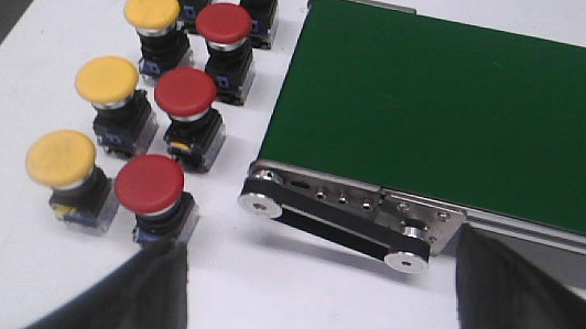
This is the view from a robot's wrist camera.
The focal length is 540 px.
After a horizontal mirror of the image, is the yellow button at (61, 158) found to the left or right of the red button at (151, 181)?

right

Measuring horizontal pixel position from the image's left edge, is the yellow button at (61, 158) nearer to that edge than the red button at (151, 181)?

yes

